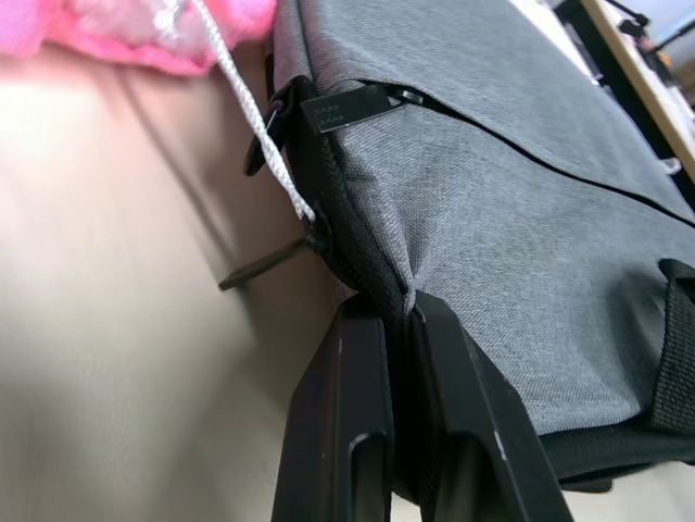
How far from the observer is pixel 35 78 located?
114 mm

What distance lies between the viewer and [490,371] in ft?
0.223

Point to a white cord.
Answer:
(256,120)

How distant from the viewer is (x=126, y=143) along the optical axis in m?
0.123

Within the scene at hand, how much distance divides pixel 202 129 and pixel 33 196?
0.175ft

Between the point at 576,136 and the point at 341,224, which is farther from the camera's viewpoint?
the point at 576,136

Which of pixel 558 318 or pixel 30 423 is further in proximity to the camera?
pixel 558 318

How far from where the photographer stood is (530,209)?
14.4cm

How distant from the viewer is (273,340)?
11.9cm

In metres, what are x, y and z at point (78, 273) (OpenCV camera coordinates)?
(-0.064, 0.003, 0.101)

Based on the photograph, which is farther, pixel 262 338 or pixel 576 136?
pixel 576 136

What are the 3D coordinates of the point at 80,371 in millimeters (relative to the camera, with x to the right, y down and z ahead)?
(-58, 24, 93)

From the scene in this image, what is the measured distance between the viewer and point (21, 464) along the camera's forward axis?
0.080 metres

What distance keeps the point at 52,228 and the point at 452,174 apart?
0.103 m

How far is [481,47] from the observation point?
0.594 ft

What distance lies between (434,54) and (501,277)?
0.280 feet

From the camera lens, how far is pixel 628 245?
182 millimetres

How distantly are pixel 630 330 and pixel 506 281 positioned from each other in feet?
0.238

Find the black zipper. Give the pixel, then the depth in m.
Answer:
[358,106], 0.108 m
